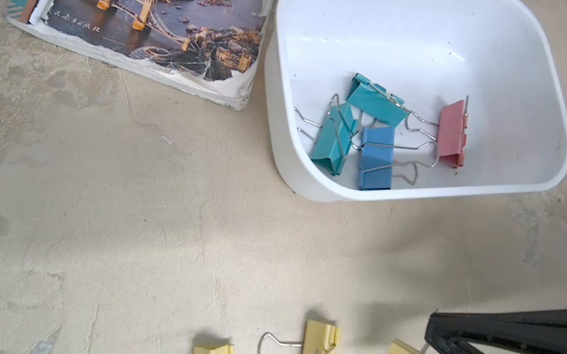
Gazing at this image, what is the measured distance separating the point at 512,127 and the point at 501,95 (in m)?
0.031

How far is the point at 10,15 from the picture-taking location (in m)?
0.224

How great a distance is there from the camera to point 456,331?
8.55 inches

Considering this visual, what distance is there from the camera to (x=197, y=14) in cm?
27.6

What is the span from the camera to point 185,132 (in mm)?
265

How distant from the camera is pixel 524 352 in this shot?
0.199 metres

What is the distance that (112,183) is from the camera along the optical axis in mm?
236

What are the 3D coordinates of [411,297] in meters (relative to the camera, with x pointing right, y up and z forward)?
(0.104, -0.095, 0.305)

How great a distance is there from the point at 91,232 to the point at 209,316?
9.8 cm

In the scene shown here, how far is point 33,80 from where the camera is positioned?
0.759ft

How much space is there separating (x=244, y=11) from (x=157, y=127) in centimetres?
11.4

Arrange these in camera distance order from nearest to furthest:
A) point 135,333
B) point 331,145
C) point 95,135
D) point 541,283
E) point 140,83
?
point 135,333 < point 95,135 < point 140,83 < point 331,145 < point 541,283

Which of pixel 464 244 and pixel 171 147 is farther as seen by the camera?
pixel 464 244

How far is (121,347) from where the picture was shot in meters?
0.213

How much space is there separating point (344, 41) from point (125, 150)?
0.700ft

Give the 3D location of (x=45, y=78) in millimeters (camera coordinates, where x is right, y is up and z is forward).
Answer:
(-169, 65, 235)

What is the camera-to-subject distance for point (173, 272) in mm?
237

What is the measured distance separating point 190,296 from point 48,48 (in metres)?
0.196

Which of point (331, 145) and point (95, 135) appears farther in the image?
point (331, 145)

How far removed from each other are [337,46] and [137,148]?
19.6cm

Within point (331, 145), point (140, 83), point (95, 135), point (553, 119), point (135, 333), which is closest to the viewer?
point (135, 333)

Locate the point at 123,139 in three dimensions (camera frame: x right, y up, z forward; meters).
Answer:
(-0.117, 0.026, 0.246)

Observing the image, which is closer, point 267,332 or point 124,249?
point 124,249
